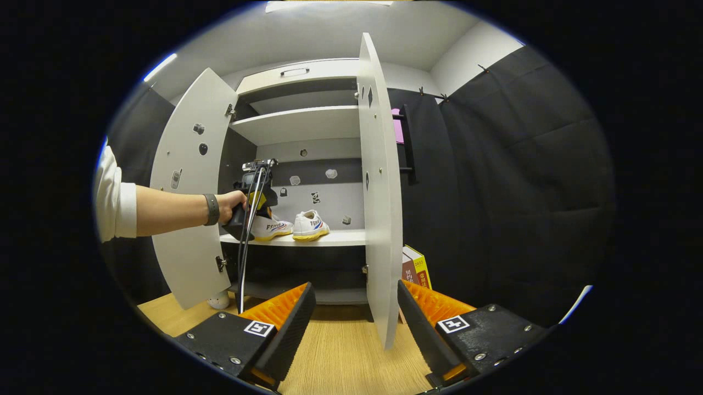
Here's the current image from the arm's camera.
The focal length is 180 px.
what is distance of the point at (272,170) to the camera 0.751 m
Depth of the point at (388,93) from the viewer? 1.021 m
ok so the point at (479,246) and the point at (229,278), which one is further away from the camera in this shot The point at (479,246)
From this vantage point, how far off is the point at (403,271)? 0.498 m
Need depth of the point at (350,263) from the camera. 0.697 m
